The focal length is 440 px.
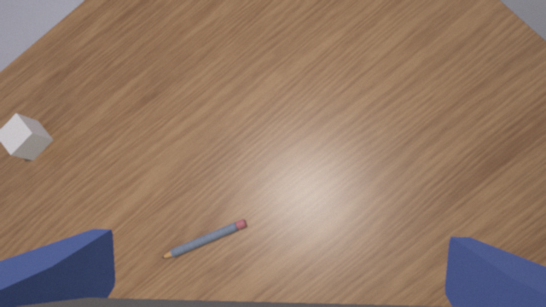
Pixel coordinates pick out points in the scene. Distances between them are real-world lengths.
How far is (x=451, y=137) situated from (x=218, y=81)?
227mm

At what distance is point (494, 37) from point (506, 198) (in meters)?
0.143

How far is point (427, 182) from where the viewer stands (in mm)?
383

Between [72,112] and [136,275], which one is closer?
[136,275]

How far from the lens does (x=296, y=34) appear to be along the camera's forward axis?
437mm

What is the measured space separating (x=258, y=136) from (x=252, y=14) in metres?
0.129

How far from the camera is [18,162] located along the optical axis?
47.8cm

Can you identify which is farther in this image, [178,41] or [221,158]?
[178,41]

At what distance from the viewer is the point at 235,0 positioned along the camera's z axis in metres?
0.459

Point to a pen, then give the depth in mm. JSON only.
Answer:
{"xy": [206, 239], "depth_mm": 408}

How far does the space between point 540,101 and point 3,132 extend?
1.671 ft

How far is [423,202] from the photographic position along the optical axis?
38.1cm

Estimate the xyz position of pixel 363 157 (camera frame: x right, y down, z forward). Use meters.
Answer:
(0.081, 0.003, 0.399)

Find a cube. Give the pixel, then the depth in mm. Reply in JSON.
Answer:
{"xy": [24, 137], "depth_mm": 445}

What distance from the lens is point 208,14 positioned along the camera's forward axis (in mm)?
463

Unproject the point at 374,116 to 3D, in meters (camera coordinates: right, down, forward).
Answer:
(0.093, -0.034, 0.404)

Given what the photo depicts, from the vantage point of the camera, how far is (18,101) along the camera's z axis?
0.493m

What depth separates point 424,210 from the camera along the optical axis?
14.93 inches

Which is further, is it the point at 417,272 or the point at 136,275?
the point at 136,275
